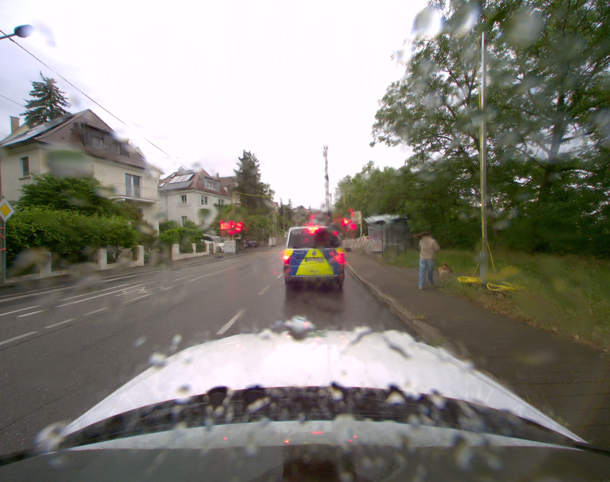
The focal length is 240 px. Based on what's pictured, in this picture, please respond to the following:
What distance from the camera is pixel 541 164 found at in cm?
1229

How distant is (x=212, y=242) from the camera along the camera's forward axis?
27008 mm

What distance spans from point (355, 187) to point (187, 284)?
29.4 meters

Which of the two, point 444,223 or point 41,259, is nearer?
point 41,259

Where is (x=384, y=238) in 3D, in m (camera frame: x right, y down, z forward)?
(6.19, -0.19, 18.97)

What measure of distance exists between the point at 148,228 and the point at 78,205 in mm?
9888

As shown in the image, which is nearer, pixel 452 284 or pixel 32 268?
pixel 452 284

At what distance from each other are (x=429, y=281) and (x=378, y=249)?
1238 cm

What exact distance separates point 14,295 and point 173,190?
31.5 metres

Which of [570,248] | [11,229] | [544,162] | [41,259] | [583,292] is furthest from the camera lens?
[544,162]

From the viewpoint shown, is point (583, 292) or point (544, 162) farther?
point (544, 162)

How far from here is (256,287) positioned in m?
7.92

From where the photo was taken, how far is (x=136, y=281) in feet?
30.1

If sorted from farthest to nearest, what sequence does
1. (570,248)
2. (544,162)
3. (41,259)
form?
(544,162) > (570,248) > (41,259)

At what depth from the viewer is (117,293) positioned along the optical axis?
23.1 ft

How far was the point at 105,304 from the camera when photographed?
19.0 feet

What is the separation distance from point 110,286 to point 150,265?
7336 mm

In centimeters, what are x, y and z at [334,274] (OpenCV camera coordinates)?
(87, 96, 712)

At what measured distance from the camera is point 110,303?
5.82 m

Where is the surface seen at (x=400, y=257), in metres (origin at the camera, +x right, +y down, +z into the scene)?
(5.18, 0.86, 13.22)

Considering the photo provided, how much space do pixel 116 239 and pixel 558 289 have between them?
16.6m

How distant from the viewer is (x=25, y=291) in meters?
7.22

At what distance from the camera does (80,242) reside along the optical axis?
426 inches
